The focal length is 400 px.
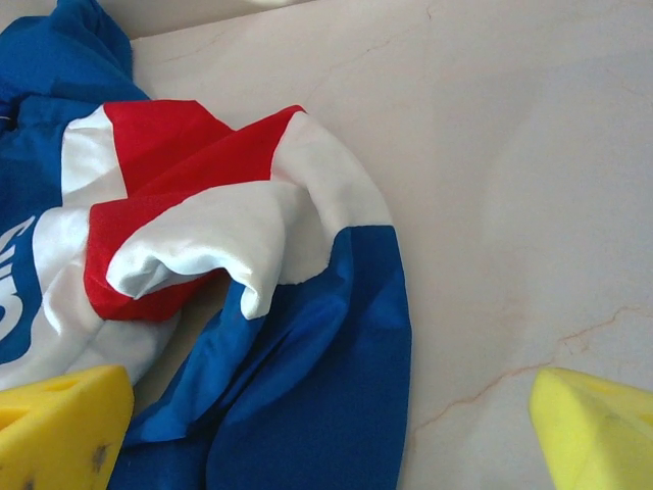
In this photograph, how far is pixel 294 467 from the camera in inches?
5.58

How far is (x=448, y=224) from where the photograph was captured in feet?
0.699

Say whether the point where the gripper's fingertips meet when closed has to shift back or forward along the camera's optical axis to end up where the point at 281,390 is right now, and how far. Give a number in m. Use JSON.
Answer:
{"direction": "forward", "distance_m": 0.059}

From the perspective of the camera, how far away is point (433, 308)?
0.615ft

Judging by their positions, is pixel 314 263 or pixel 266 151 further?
pixel 266 151

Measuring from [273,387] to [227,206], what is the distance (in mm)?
74

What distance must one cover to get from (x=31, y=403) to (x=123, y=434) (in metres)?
0.027

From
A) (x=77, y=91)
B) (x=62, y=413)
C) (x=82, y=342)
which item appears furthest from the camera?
(x=77, y=91)

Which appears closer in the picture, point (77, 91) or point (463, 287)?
point (463, 287)

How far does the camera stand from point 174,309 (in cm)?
18.1

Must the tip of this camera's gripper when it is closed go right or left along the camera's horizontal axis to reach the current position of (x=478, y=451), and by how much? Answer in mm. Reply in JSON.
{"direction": "right", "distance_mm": 56}

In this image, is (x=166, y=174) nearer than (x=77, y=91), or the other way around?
(x=166, y=174)

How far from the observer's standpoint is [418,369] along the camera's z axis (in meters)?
0.173

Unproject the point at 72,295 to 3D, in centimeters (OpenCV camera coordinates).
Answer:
(-10.0, 2.0, 15.8)

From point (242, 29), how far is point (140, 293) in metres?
0.357

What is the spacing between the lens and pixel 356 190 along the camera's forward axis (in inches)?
7.76

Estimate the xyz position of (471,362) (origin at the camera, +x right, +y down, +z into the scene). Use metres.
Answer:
(0.062, 0.050, 0.169)

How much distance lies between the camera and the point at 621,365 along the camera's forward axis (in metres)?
0.155

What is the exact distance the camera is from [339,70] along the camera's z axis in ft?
1.069

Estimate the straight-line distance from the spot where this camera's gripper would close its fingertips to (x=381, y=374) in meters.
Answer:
0.072

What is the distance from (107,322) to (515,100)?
264 millimetres

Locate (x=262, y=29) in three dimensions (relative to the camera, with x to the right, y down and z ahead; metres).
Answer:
(-0.063, -0.219, 0.405)

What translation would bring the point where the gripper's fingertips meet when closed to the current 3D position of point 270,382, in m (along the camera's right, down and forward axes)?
(-0.022, 0.019, 0.060)

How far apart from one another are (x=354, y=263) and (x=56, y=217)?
0.170 meters

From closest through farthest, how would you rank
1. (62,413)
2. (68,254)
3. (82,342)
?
1. (62,413)
2. (82,342)
3. (68,254)

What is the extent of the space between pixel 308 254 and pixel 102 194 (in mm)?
177

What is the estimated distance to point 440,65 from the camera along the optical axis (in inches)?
11.75
